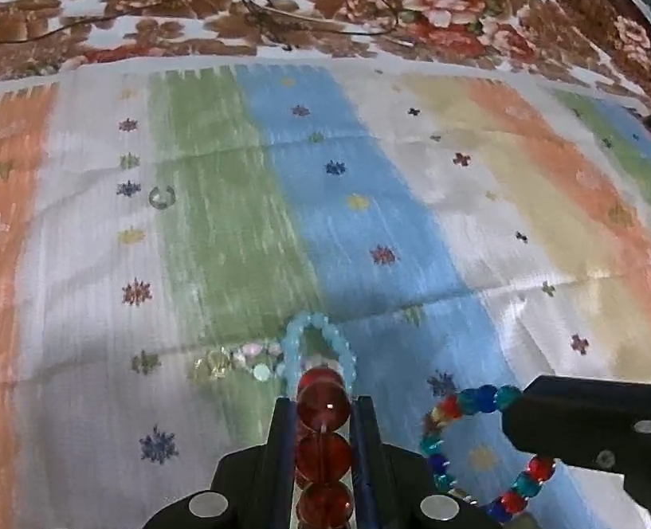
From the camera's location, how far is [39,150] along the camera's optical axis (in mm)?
420

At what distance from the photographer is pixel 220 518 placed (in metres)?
0.072

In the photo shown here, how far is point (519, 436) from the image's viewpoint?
13.6 centimetres

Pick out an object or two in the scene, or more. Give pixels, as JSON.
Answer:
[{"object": "red bead bracelet", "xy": [323, 463]}, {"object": "small ring", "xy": [160, 198]}]

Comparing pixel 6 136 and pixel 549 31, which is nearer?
pixel 6 136

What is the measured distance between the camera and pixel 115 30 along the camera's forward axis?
0.631 metres

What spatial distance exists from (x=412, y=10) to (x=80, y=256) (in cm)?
75.2

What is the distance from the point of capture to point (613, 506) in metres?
0.259

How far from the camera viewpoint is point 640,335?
0.384 m

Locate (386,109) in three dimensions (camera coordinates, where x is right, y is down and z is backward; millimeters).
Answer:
(73, -188, -569)

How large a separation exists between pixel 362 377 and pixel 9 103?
1.656ft

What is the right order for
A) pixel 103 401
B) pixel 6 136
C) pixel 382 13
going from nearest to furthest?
1. pixel 103 401
2. pixel 6 136
3. pixel 382 13

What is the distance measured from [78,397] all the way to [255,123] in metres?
0.340

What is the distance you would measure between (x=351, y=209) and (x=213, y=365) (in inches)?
7.59

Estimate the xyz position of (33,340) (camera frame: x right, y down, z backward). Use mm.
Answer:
(-197, 49, -285)

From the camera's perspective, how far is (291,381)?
0.294 m

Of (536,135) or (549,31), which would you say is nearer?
(536,135)

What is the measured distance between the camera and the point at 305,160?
46.7 cm
